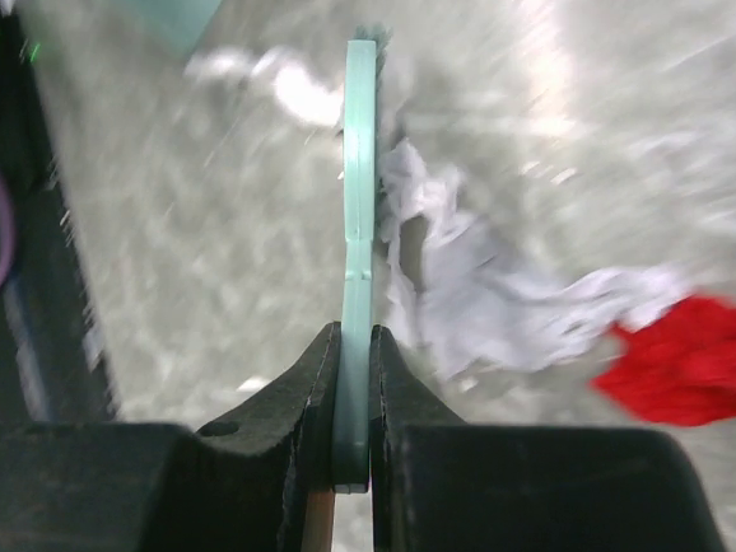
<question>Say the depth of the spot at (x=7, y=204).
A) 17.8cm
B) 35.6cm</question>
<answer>B) 35.6cm</answer>
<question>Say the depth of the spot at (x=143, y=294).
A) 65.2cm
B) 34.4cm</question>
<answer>B) 34.4cm</answer>
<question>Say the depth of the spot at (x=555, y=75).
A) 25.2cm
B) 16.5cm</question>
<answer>A) 25.2cm</answer>
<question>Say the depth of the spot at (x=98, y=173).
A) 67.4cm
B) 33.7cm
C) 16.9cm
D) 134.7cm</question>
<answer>B) 33.7cm</answer>
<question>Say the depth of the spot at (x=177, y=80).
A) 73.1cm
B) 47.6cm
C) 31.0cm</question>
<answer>C) 31.0cm</answer>
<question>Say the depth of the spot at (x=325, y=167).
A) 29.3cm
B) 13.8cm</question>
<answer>A) 29.3cm</answer>
